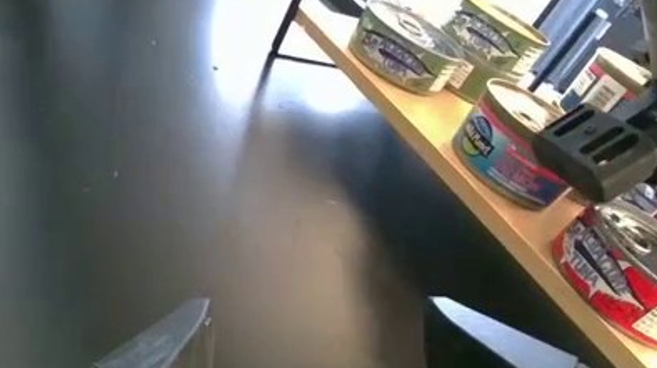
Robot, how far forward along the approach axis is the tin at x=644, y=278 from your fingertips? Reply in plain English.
That'd be 136mm.

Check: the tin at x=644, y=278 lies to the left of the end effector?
no

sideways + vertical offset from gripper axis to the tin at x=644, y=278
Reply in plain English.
Go 165mm right and 57mm down.

